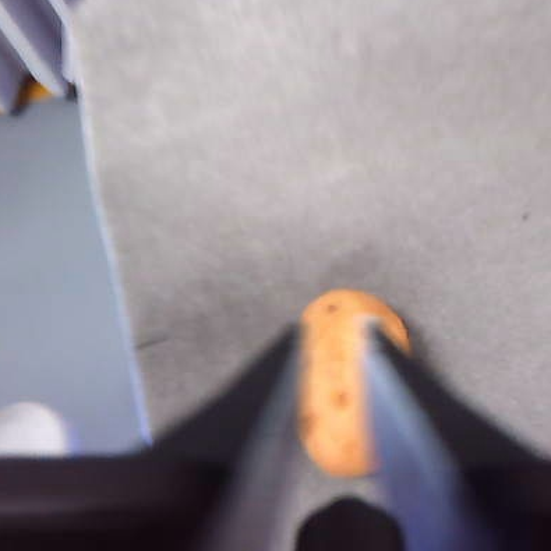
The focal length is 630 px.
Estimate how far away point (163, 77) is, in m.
0.472
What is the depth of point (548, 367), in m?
0.342
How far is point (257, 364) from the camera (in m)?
0.107
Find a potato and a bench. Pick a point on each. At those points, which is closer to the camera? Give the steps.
Potato: at (339, 389), depth: about 29.3 cm
Bench: at (512, 162), depth: about 40.7 cm
Comparison: 29.3 < 40.7
Answer: potato
